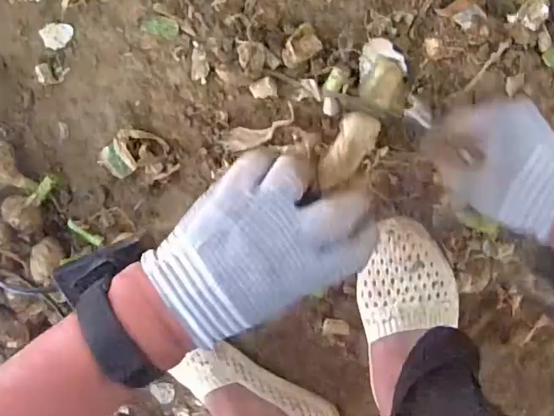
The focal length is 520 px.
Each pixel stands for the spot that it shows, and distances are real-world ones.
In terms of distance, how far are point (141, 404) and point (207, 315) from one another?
1.537ft

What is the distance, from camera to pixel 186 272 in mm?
285

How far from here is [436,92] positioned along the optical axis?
428mm

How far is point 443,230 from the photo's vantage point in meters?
0.455

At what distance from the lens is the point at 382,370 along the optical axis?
18.30 inches

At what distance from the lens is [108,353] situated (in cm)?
27.0

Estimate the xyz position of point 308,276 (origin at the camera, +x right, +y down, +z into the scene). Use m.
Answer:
(0.017, 0.038, 0.281)

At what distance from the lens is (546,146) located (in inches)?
12.13

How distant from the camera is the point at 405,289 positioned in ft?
1.479

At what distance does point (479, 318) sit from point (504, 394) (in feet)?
0.365

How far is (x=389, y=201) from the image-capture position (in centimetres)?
47.3

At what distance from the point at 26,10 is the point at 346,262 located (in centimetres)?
46.3

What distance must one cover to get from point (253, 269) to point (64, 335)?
0.117 meters

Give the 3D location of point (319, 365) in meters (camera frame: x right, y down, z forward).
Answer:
(0.046, 0.172, 0.545)

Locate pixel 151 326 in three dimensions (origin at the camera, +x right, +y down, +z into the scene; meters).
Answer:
(-0.069, 0.066, 0.275)

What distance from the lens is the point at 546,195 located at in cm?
29.8
